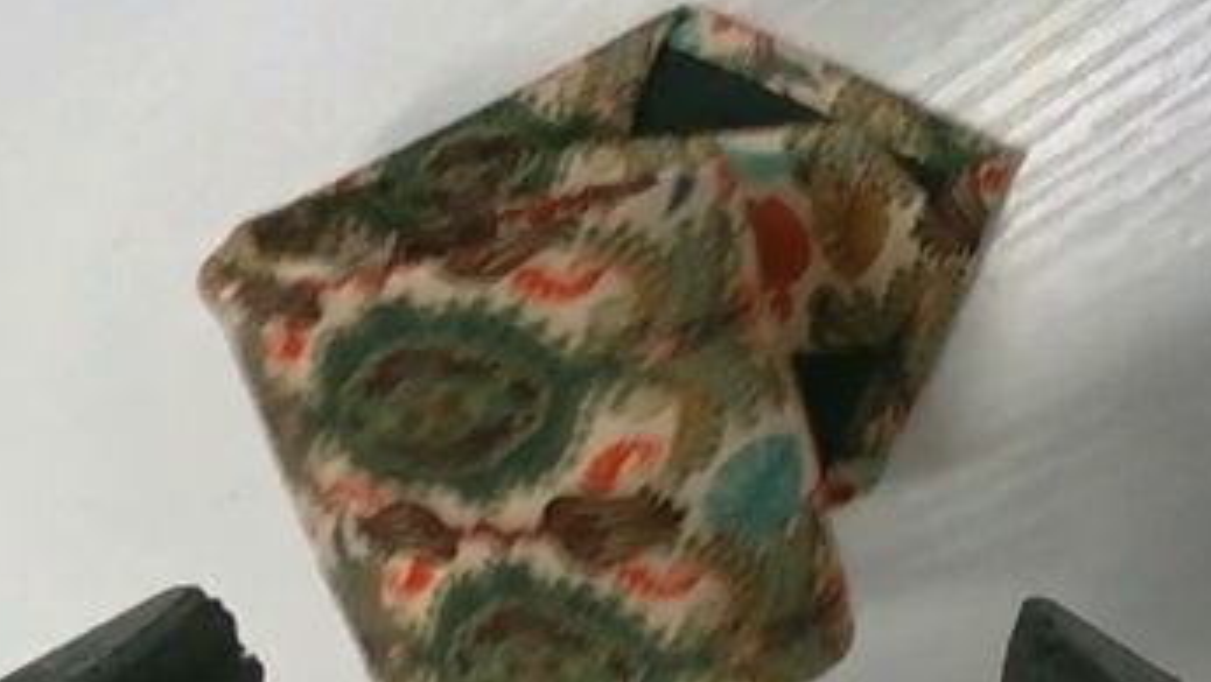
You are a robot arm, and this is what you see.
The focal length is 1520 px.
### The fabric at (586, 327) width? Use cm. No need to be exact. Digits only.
10

